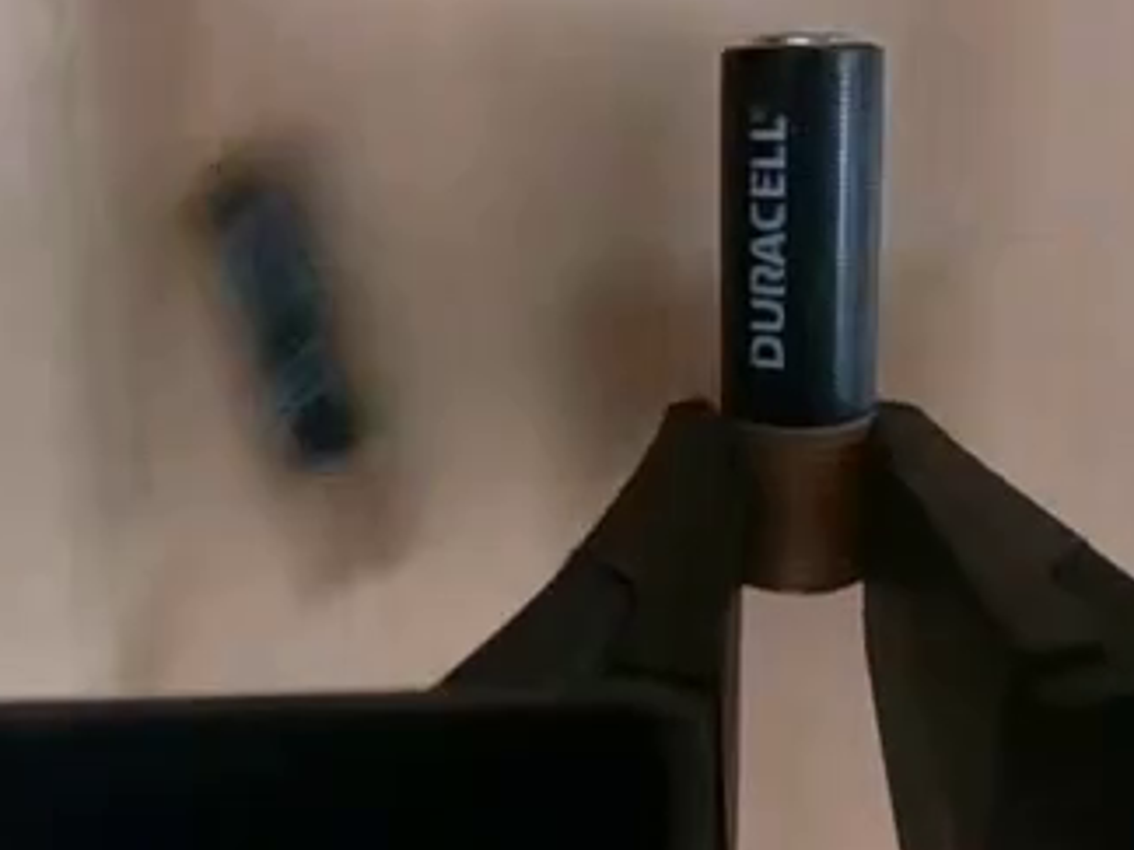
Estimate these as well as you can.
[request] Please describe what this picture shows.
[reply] Two dark gripper jaws hold a black and copper Duracell battery upright, with a blurry dark object lying on a pale surface behind it.
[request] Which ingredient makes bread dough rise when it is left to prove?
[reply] Yeast
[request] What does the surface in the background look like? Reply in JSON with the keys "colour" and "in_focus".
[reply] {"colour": "pale pinkish beige", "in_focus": false}
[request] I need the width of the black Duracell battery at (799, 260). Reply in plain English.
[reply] For the black Duracell battery at (799, 260), the width is 13 millimeters.
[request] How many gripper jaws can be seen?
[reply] Two jaws
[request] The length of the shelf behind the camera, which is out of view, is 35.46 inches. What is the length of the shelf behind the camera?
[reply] The shelf behind the camera is 35.46 inches long.
